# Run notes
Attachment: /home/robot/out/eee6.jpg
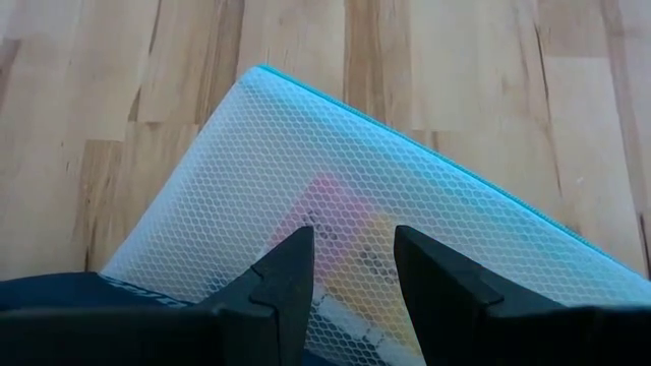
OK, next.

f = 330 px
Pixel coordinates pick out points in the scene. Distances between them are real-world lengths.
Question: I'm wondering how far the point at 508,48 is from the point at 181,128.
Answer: Around 8.6 inches.

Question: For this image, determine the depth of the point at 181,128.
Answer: Around 7.9 inches.

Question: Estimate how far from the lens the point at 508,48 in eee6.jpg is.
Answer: Around 8.6 inches.

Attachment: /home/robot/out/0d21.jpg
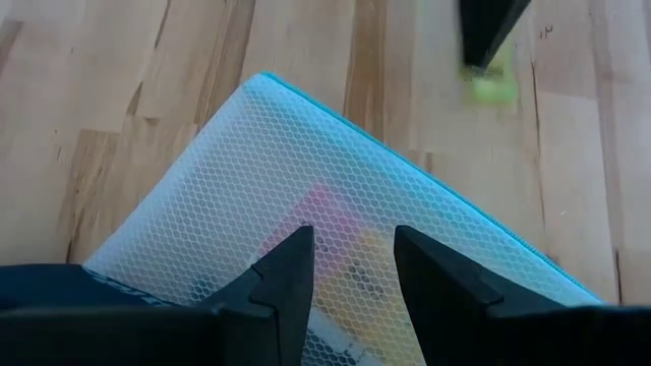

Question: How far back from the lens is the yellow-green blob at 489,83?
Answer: Around 8.9 inches.

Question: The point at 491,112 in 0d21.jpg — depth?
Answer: Around 8.7 inches.

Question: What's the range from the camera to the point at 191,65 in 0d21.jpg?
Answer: Around 8.3 inches.

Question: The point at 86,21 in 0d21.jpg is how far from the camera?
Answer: Around 8.4 inches.

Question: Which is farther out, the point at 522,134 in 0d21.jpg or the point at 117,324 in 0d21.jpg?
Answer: The point at 522,134 in 0d21.jpg.

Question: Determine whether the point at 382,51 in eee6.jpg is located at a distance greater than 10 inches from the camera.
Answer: Nope.

